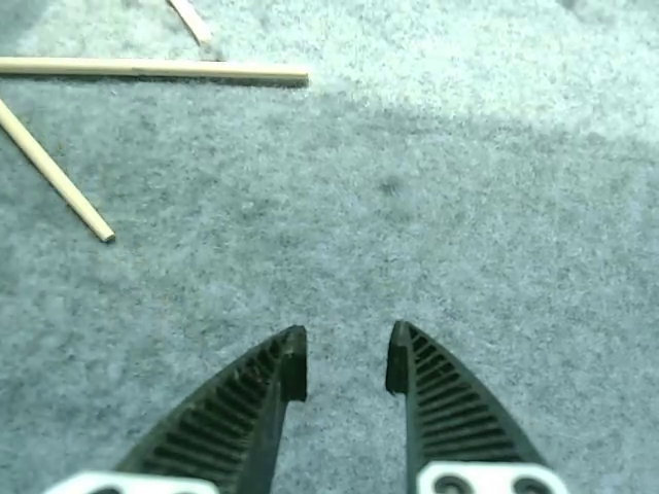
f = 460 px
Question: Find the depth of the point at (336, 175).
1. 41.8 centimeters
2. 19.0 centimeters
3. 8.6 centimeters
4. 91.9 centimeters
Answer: 2.

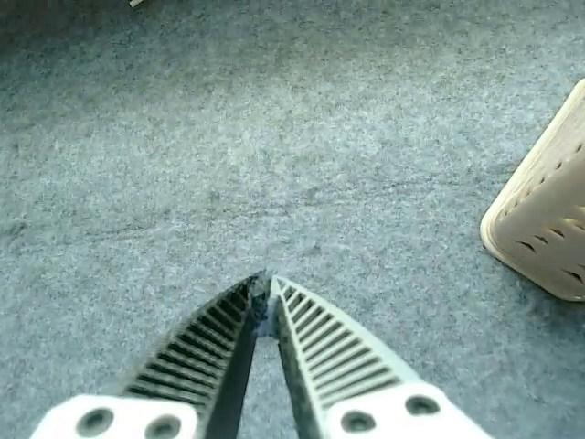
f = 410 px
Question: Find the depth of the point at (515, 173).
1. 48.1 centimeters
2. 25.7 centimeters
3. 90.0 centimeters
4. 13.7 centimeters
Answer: 2.

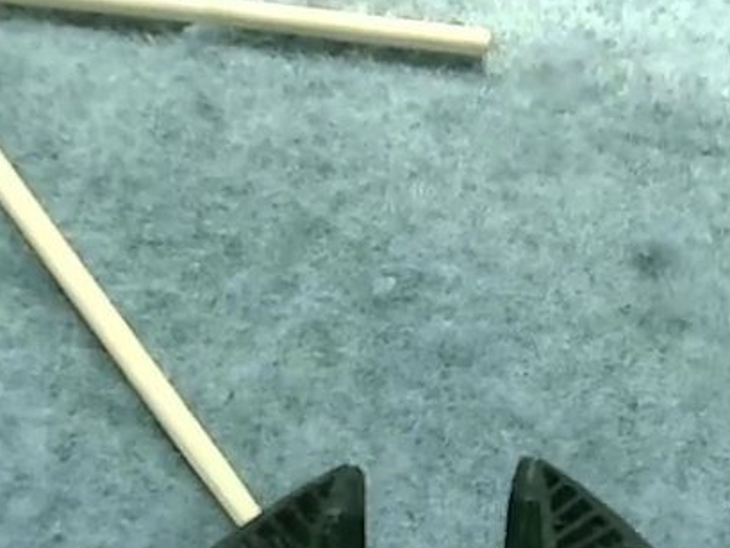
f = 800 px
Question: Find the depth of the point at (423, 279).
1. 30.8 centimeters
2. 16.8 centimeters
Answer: 2.

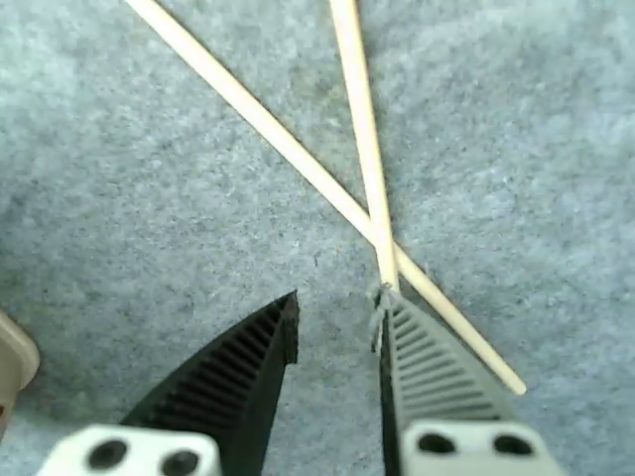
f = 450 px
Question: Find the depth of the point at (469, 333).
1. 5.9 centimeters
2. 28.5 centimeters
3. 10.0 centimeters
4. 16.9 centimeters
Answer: 4.

